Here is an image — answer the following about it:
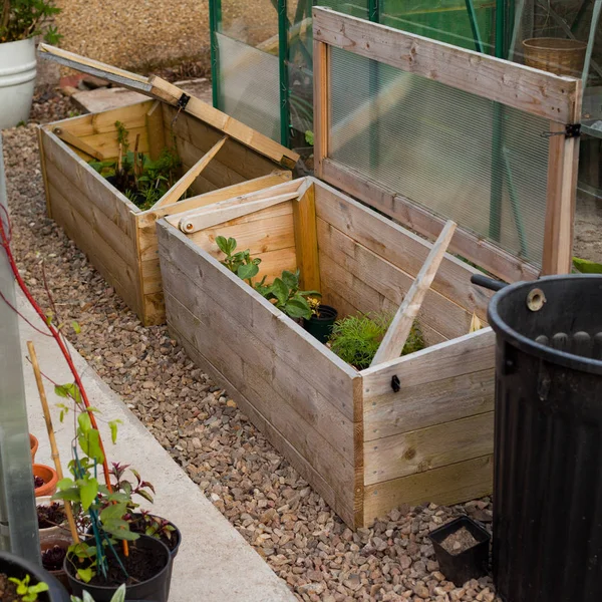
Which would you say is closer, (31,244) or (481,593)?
(481,593)

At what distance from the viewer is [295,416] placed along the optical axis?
3.65m

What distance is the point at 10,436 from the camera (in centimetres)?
257

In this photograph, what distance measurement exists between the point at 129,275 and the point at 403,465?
2.16 meters

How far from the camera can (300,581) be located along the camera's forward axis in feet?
10.5

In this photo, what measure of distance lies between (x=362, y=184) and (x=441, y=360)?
152cm

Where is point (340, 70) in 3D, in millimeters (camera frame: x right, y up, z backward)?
(180, 1046, -4605)

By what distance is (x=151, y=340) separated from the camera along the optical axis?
15.8 feet

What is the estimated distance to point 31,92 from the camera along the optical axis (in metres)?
8.03

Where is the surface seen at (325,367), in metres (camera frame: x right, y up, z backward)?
(0.08, -0.22, -3.30)

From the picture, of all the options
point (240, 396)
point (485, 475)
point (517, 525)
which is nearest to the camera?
point (517, 525)

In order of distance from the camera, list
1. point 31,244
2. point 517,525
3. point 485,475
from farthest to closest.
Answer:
point 31,244 → point 485,475 → point 517,525

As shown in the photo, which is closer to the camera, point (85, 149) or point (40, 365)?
point (40, 365)

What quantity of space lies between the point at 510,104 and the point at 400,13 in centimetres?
173

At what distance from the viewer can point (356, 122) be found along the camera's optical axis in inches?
180

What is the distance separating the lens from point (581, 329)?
296cm

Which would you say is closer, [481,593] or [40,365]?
[481,593]

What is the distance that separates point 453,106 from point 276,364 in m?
1.23

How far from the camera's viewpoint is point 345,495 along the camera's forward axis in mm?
3355

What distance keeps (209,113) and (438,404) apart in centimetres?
259

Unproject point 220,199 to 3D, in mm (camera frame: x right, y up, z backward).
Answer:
(-392, 494, -4922)

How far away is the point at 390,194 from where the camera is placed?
14.4 feet

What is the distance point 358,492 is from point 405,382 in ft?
1.32
